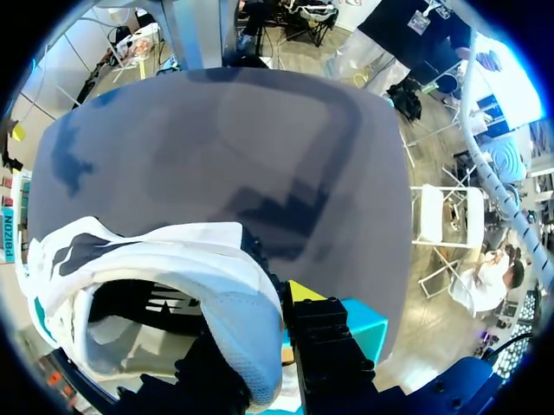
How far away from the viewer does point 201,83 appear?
386 millimetres

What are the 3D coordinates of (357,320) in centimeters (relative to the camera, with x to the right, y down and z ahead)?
(16.3, 21.5, 28.9)

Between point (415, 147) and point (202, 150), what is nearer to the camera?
point (202, 150)

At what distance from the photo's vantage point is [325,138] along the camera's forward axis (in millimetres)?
427

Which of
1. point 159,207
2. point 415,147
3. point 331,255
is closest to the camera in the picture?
point 159,207

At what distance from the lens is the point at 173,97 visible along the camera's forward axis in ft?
1.22

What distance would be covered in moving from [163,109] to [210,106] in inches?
5.47

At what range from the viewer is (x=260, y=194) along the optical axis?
39.0 cm

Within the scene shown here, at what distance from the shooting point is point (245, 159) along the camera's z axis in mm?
390

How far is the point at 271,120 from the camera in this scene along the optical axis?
0.41 m

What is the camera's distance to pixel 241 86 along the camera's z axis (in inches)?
15.87

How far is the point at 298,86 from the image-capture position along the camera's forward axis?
1.410ft

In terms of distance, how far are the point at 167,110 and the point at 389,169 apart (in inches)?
25.34

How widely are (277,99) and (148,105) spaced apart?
1.203ft

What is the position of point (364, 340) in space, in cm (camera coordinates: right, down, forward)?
(20.7, 29.7, 30.9)

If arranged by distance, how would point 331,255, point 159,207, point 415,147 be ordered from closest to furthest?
point 159,207 < point 331,255 < point 415,147

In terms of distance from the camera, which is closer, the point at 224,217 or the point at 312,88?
the point at 224,217

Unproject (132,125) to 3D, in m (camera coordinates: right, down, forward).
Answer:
(-0.395, -0.238, 0.346)

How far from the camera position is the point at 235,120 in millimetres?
393

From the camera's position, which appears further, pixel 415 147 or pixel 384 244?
pixel 415 147

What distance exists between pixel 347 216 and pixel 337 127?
0.787 ft

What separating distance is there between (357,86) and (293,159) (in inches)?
70.50

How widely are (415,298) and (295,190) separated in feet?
6.53
